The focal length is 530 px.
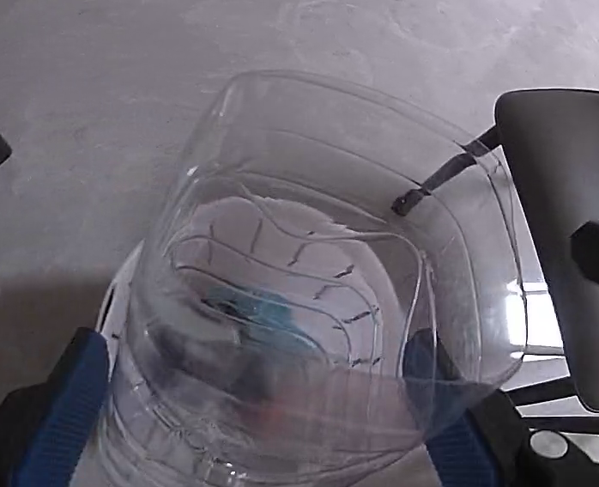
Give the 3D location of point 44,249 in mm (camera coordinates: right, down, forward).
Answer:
(-467, 15, 892)

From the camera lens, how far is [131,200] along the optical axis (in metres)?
0.956

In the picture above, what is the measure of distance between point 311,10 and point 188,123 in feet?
1.413

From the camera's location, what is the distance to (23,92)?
0.965 m

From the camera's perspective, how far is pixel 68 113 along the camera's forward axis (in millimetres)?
974

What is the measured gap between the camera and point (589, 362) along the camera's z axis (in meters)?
0.578

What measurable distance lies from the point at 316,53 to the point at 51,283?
74.8cm

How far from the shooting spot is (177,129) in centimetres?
101.6

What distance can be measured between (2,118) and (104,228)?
33.6cm

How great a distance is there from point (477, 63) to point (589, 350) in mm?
894

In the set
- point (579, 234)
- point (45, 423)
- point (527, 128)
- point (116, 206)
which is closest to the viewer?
point (45, 423)

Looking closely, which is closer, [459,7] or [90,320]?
[90,320]

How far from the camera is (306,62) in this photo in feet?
3.698

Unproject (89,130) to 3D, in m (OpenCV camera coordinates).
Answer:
(-0.415, -0.222, 0.974)

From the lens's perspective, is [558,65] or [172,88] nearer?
[172,88]

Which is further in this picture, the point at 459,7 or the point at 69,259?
the point at 459,7

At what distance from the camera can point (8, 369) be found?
818mm

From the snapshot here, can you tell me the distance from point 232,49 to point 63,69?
1.221 feet

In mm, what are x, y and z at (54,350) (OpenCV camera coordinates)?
(-428, 193, 849)

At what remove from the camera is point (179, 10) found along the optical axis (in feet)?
3.600

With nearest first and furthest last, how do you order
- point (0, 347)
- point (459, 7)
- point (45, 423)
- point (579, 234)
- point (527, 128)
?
point (45, 423), point (579, 234), point (527, 128), point (0, 347), point (459, 7)

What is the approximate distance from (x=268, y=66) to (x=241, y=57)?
0.062 m

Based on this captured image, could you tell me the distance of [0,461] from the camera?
67 millimetres
